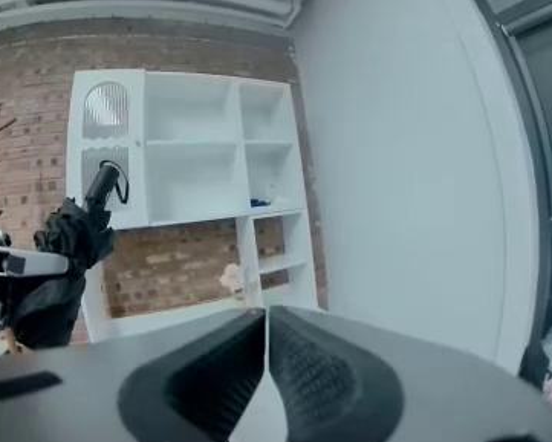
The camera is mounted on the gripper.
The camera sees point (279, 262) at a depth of 114.0cm.
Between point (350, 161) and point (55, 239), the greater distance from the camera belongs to point (350, 161).
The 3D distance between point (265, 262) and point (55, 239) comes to 99.1cm.
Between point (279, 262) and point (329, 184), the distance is 58.9cm.
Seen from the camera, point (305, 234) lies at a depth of 112.2cm.
